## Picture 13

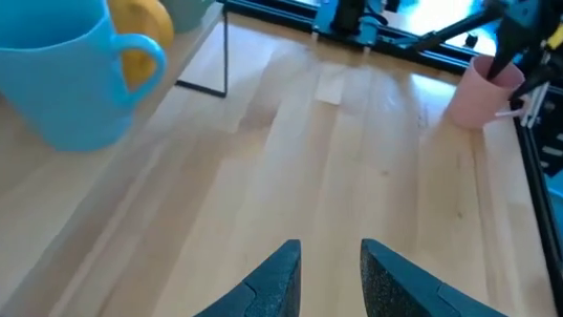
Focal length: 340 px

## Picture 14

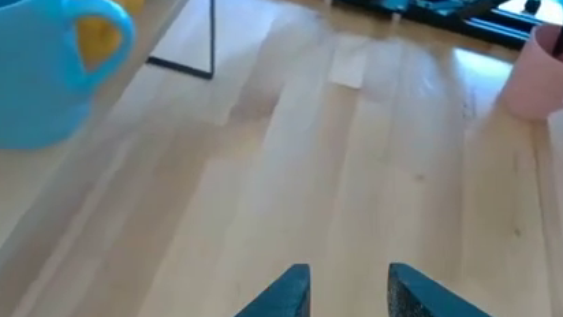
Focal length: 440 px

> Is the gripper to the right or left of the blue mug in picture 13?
right
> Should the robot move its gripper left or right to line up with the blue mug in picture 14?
left
